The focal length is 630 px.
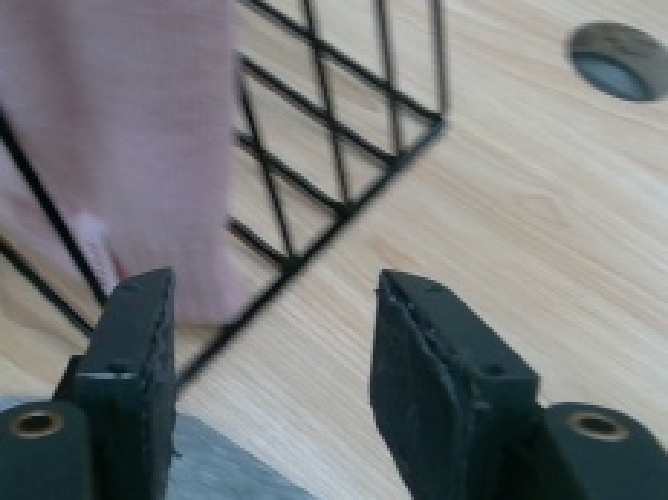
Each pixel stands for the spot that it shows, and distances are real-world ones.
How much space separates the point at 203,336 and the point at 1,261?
7.4 centimetres

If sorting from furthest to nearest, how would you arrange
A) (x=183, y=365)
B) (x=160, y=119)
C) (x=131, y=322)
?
(x=183, y=365) → (x=160, y=119) → (x=131, y=322)

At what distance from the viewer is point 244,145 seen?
24.2 cm

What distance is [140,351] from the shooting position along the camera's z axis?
0.075m

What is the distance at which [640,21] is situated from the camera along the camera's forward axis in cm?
32.6

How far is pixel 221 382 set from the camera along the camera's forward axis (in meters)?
0.193

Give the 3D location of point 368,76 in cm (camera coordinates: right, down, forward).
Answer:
(1.3, -7.1, 27.0)

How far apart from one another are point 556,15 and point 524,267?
14.3cm

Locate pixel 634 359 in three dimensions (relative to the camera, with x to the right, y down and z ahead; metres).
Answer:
(0.099, 0.037, 0.229)

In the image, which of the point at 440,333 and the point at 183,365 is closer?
the point at 440,333

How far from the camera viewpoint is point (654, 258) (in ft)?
0.831

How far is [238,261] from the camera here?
0.709 feet

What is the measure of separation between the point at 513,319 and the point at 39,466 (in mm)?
191

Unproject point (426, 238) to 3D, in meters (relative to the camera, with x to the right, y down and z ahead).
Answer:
(0.032, -0.004, 0.238)

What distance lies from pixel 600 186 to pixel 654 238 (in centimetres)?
2.7

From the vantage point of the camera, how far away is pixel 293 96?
0.847 feet

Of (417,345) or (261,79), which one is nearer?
(417,345)

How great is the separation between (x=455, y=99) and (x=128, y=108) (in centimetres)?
17.4

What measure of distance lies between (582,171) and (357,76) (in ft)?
0.318

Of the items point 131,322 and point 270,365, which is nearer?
point 131,322

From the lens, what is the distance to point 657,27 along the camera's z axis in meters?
0.325

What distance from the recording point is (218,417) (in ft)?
0.614

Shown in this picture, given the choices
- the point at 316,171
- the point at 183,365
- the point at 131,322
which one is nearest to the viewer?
the point at 131,322
